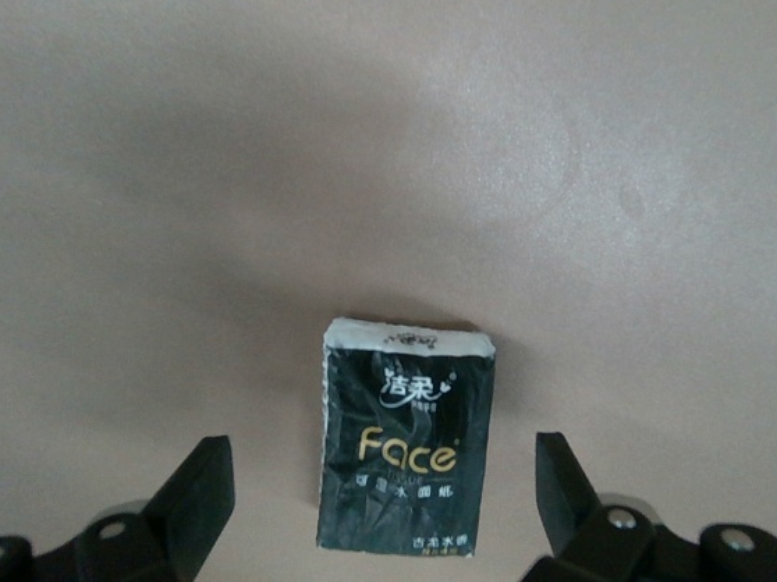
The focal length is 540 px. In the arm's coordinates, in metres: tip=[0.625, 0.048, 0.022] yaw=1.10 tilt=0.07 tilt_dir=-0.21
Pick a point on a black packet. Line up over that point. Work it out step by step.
Black packet: pixel (404, 454)
Going straight down, the gripper lands at: (384, 446)
Error right in the picture ≈ 0.007 m
Error up in the picture ≈ 0.000 m
Picture right, in the arm's axes = (cos(yaw), sin(yaw)) = (cos(1.10), sin(1.10)) = (0.454, 0.891)
Picture up, in the arm's axes = (-sin(yaw), cos(yaw)) = (-0.891, 0.454)
Move = error right · picture right + error up · picture up = 0.007 · (0.454, 0.891) + 0.000 · (-0.891, 0.454) = (0.003, 0.006) m
Goal = tip + move = (0.625, 0.048) + (0.003, 0.006) = (0.628, 0.054) m
Distance to move = √(0.003² + 0.006²) = 0.007 m
Already lined up (within 0.02 m)? 0.007 < 0.02, so yes
